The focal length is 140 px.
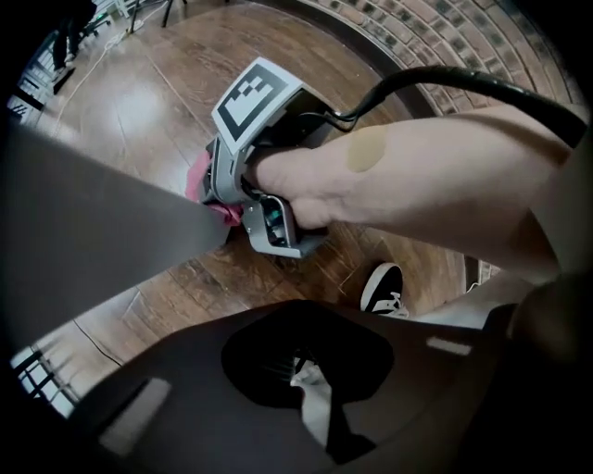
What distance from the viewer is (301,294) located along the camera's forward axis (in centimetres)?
28.3

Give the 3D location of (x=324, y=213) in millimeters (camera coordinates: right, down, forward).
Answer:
(19, -15, 103)

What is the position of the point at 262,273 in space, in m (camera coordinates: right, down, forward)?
(-0.072, 0.078, 0.262)

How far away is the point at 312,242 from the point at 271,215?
0.144 ft

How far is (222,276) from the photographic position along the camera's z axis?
0.800 feet

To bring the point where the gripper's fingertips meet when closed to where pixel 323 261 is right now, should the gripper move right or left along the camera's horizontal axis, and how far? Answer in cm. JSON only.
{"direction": "right", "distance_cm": 4.3}

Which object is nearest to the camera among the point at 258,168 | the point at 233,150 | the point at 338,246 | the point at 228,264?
the point at 233,150

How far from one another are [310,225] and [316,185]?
0.035 m

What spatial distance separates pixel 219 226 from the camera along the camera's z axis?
6.58 inches

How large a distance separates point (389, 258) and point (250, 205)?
0.369 meters

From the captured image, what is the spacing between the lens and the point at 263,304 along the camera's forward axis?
26.5 cm

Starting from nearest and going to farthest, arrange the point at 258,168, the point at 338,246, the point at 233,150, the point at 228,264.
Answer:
the point at 233,150, the point at 258,168, the point at 228,264, the point at 338,246

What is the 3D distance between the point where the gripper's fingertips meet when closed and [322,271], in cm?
18.8

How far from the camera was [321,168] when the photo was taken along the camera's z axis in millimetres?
85

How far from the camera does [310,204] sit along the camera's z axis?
104 millimetres

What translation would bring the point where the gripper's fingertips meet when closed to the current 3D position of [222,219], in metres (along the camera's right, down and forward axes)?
(-0.109, -0.071, 0.062)

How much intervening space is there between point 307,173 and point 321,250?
8.39 inches

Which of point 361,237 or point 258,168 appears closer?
point 258,168

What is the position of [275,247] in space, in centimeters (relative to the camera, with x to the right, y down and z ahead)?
(-2.0, 1.2, 11.6)

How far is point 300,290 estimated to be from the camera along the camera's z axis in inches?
11.09

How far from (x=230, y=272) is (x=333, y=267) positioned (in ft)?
0.690

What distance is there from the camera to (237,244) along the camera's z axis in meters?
0.248

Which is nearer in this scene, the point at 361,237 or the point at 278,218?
the point at 278,218

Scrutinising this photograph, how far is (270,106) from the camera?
63mm

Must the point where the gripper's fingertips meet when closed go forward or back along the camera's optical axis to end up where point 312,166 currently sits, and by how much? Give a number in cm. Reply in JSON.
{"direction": "back", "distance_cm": 2.2}

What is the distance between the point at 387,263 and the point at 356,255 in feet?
0.302

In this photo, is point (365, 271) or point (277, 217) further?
point (365, 271)
